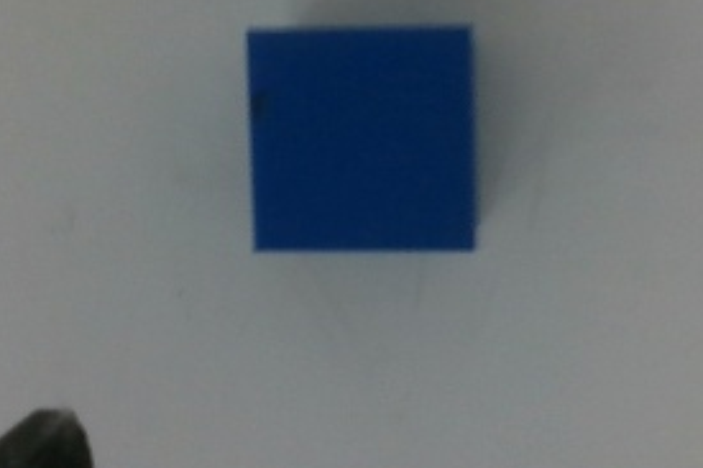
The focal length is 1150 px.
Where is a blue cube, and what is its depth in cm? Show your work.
Pixel: (359, 136)
Opposite edges: (249, 139), (474, 139)
Size in the image = 474 − 249 = 225 px
Physical size ≈ 5.2 cm
Distance = focal length × physical size ÷ size in the image = 1150 × 5.2 ÷ 225 = 26.6 cm
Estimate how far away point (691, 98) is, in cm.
30.0
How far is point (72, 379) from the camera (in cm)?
31.7
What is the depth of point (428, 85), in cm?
26.1
